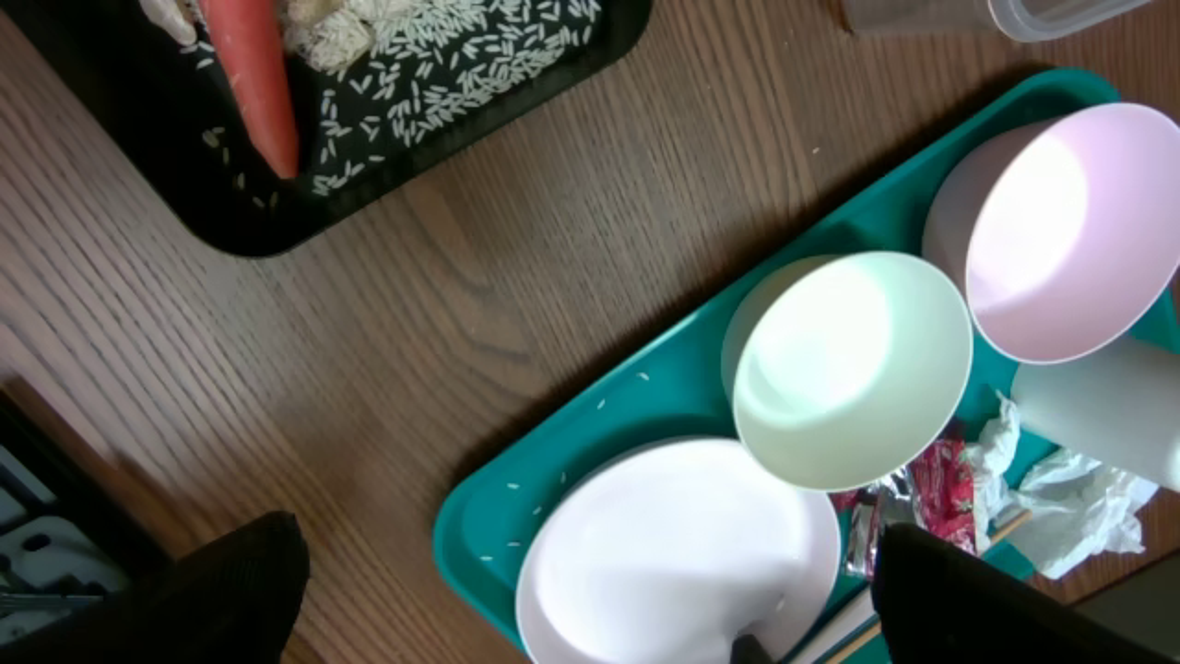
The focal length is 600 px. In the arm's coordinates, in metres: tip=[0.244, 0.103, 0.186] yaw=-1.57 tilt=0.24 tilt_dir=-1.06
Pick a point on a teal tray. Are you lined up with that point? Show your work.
Teal tray: at (657, 399)
Where the gripper would land: (503, 267)
Error right in the picture: about 0.076 m
Error up in the picture: about -0.071 m
Picture right, in the arm's axes = (cos(yaw), sin(yaw)) = (cos(-1.57), sin(-1.57)) = (0.001, -1.000)
Picture up, in the arm's axes = (-sin(yaw), cos(yaw)) = (1.000, 0.001)
Move = error right * picture right + error up * picture up = 0.076 * (0.001, -1.000) + (-0.071) * (1.000, 0.001) = (-0.071, -0.076) m
Goal = tip + move = (0.244, 0.103) + (-0.071, -0.076) = (0.173, 0.027) m
Distance to move = sqrt((-0.071)^2 + (-0.076)^2) = 0.104 m
Lined up (within 0.02 m)? 0.104 >= 0.02, so no
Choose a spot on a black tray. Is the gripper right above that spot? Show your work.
Black tray: at (153, 100)
Where the gripper would land: (503, 267)
Error right in the picture: about -0.127 m
Error up in the picture: about 0.070 m
Picture right, in the arm's axes = (cos(yaw), sin(yaw)) = (cos(-1.57), sin(-1.57)) = (0.001, -1.000)
Picture up, in the arm's axes = (-sin(yaw), cos(yaw)) = (1.000, 0.001)
Move = error right * picture right + error up * picture up = -0.127 * (0.001, -1.000) + 0.070 * (1.000, 0.001) = (0.070, 0.127) m
Goal = tip + move = (0.244, 0.103) + (0.070, 0.127) = (0.314, 0.230) m
Distance to move = sqrt(0.070^2 + 0.127^2) = 0.145 m
Lined up (within 0.02 m)? 0.145 >= 0.02, so no
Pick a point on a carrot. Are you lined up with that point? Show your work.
Carrot: at (268, 100)
Where the gripper would land: (503, 267)
Error right in the picture: about -0.083 m
Error up in the picture: about 0.070 m
Picture right, in the arm's axes = (cos(yaw), sin(yaw)) = (cos(-1.57), sin(-1.57)) = (0.001, -1.000)
Picture up, in the arm's axes = (-sin(yaw), cos(yaw)) = (1.000, 0.001)
Move = error right * picture right + error up * picture up = -0.083 * (0.001, -1.000) + 0.070 * (1.000, 0.001) = (0.070, 0.083) m
Goal = tip + move = (0.244, 0.103) + (0.070, 0.083) = (0.314, 0.186) m
Distance to move = sqrt(0.070^2 + 0.083^2) = 0.109 m
Lined up (within 0.02 m)? 0.109 >= 0.02, so no
